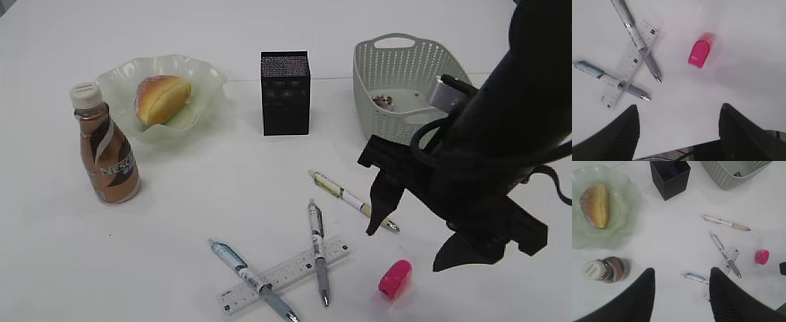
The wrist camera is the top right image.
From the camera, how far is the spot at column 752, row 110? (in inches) About 8.8 inches.
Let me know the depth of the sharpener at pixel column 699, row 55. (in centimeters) About 18.2 centimeters.
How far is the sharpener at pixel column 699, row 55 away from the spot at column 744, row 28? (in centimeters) About 6.4 centimeters.
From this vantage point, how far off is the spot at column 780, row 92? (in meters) About 0.206 meters.
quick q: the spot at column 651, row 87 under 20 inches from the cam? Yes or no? Yes.
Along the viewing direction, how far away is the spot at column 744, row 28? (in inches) About 7.6 inches.
